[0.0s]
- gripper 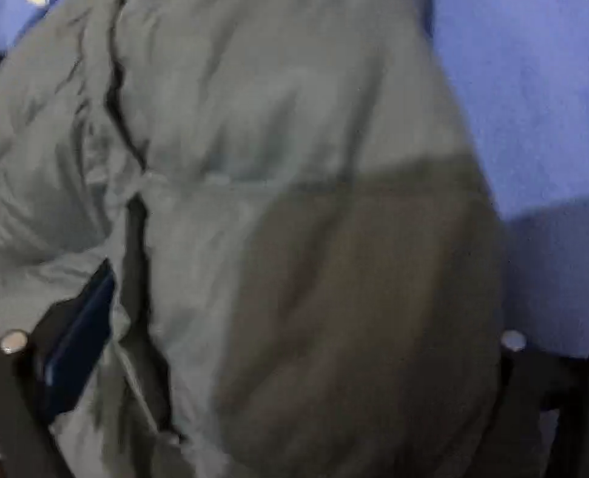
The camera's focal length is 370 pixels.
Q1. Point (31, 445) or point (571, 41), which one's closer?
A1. point (31, 445)

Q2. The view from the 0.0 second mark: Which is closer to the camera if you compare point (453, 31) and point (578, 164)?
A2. point (578, 164)

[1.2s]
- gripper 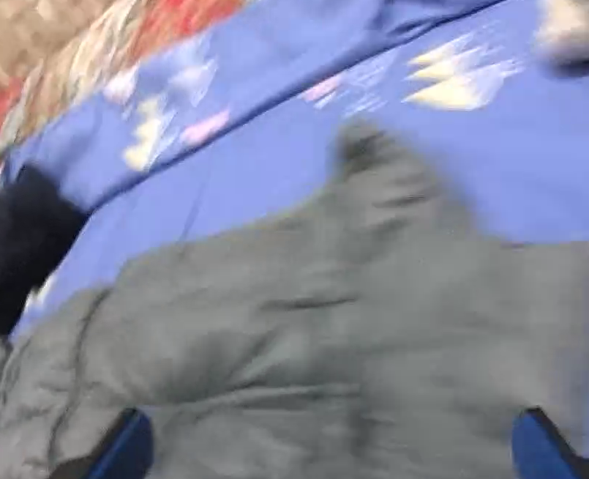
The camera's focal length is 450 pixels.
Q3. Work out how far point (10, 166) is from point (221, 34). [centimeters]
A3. 60 cm

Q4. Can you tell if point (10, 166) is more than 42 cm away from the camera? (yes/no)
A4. yes

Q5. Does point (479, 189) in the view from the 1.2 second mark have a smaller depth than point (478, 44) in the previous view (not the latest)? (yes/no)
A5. no

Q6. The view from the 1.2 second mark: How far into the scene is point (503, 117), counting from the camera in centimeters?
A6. 29 cm

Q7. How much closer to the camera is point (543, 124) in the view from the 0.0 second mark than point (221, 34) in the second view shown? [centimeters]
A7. 51 cm

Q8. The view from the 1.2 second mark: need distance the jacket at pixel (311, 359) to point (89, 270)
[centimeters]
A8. 46 cm

